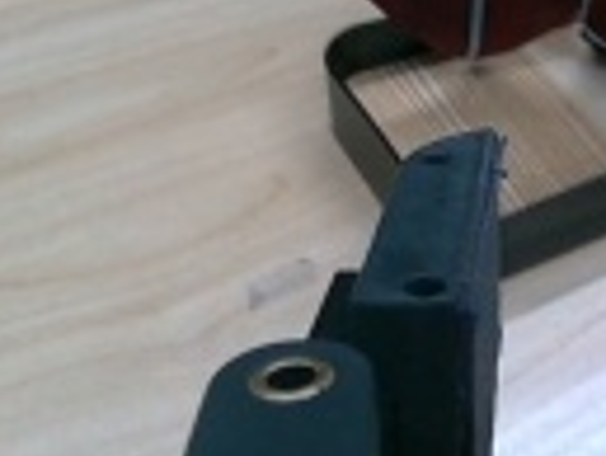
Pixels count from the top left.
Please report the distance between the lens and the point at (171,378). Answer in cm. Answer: 29.2
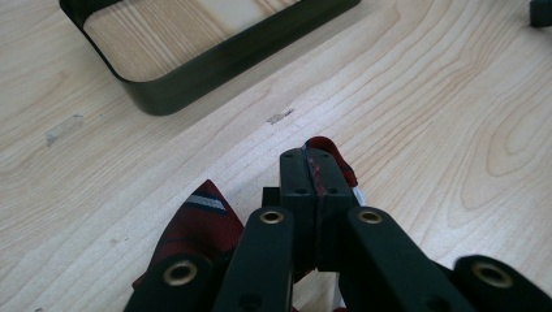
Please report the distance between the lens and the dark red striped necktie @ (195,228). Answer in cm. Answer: 11.6
